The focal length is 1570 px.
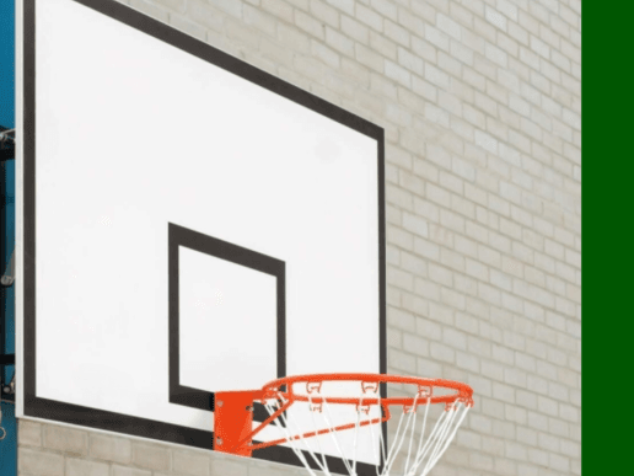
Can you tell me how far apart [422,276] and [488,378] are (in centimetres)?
66

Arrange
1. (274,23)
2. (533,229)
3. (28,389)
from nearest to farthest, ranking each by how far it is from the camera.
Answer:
(28,389)
(274,23)
(533,229)

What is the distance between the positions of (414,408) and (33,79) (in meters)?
1.40

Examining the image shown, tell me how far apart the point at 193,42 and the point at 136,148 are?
0.44 metres

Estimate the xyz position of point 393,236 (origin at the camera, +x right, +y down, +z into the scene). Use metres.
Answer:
(0.31, 0.00, 6.36)

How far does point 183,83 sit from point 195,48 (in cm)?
13

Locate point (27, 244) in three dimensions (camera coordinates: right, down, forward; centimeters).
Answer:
(-73, 2, 394)

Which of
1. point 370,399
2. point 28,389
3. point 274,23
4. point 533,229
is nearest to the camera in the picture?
point 28,389

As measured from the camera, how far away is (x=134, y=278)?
4.25m

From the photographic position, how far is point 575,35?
8087mm

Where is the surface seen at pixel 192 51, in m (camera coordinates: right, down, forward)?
(-0.36, -0.54, 4.56)

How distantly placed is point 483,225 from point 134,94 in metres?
3.00

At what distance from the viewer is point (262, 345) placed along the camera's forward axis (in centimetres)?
462

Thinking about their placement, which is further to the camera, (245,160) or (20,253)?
(245,160)

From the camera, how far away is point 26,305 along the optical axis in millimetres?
3899

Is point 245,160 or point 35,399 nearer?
point 35,399

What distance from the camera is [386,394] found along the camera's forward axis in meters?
5.28

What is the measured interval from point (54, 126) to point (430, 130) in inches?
115

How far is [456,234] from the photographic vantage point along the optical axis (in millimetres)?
6823

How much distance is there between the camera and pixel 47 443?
4673 millimetres

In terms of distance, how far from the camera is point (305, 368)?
476 cm

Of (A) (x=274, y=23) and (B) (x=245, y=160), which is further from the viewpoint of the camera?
(A) (x=274, y=23)

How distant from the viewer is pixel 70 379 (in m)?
3.98
